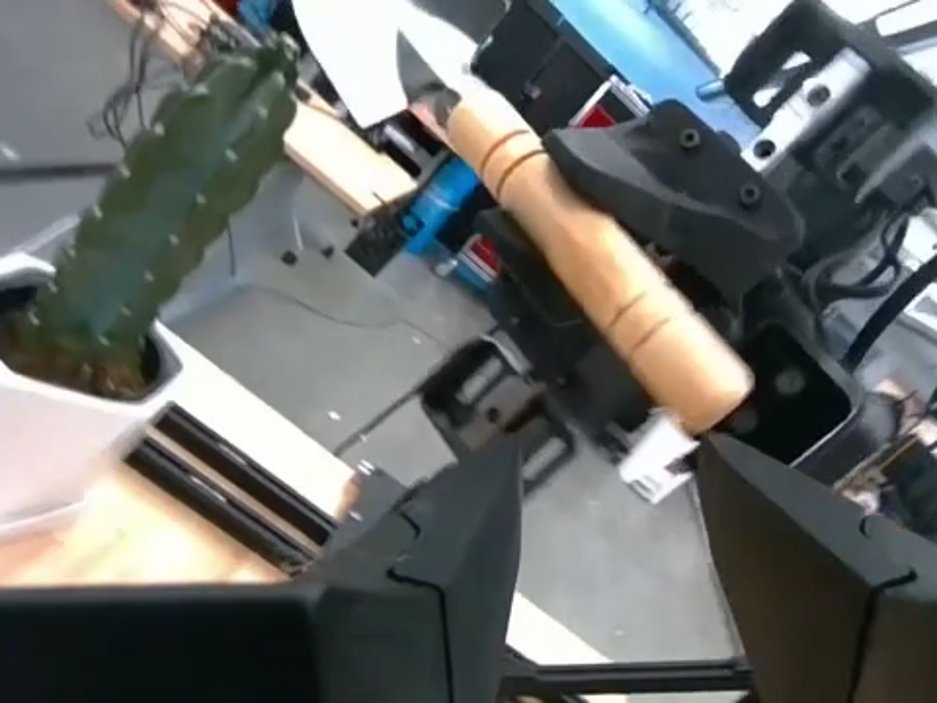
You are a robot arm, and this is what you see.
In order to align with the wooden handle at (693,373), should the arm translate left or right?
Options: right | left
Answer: right
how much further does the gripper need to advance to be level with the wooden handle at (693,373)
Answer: 1.8 cm.
